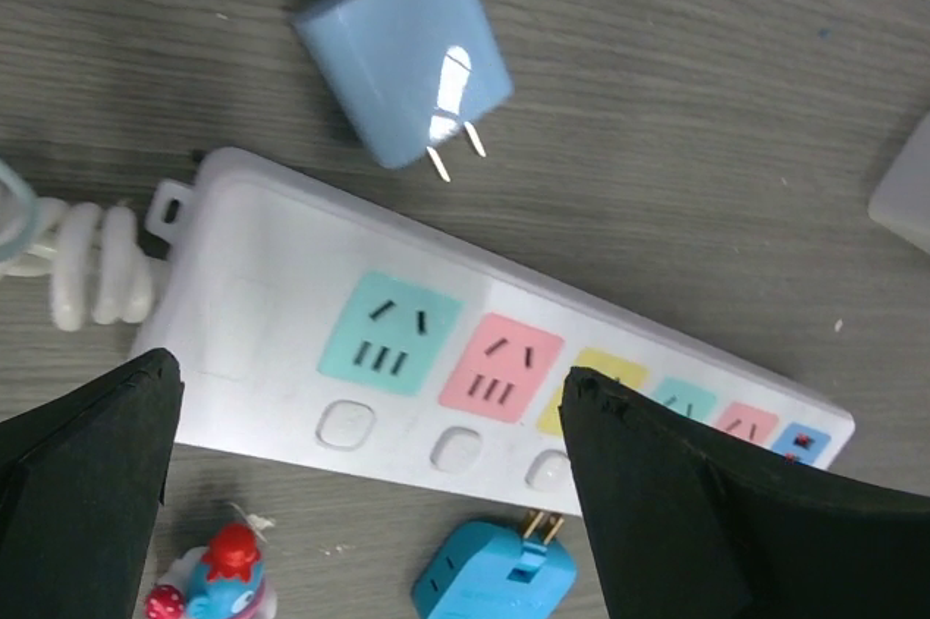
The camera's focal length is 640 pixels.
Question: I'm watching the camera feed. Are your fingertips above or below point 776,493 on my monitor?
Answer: above

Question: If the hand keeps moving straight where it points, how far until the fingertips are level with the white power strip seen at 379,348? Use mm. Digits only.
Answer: 25

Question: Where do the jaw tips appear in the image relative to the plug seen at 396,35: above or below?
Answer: below

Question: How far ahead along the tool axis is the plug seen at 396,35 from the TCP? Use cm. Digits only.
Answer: 6

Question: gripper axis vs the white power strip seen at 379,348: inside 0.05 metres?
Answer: yes

